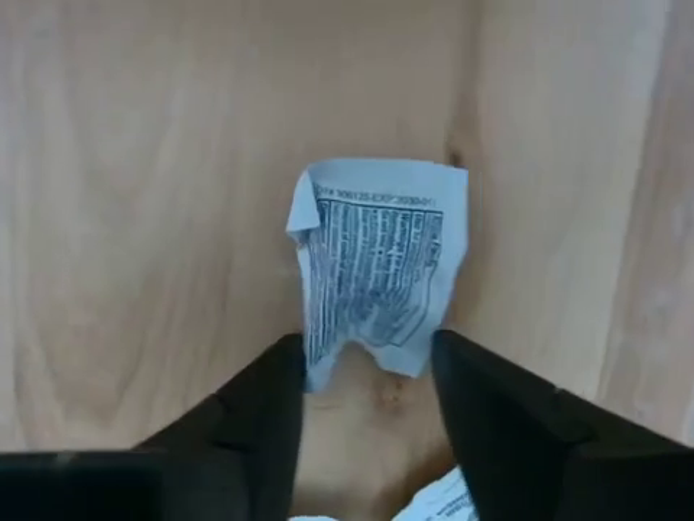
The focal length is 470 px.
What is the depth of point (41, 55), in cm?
8.8
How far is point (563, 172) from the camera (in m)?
0.102
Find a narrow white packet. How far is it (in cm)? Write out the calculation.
Position in the image: (378, 226)
Endpoints: (375, 160), (381, 367)
Size in the image = √((381 - 375)² + (367 - 160)²) = 207 px
Actual size ≈ 4.4 cm
Depth = focal length · actual size / size in the image = 470 · 4.4 / 207 = 10.0 cm
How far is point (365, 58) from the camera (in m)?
0.094
